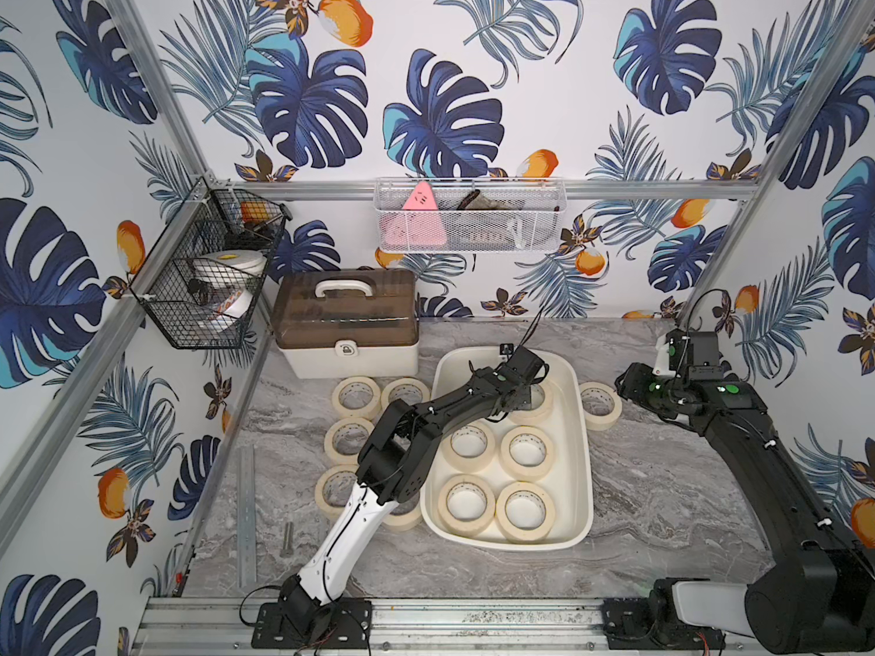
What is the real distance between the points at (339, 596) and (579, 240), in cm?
91.5
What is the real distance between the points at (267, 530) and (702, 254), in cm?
119.2
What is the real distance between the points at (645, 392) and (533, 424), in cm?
32.1
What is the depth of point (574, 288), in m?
1.187
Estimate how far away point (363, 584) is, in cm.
80.8
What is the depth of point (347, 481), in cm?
93.3
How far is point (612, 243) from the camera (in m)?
1.067
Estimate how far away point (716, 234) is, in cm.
105.3
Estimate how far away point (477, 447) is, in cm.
97.8
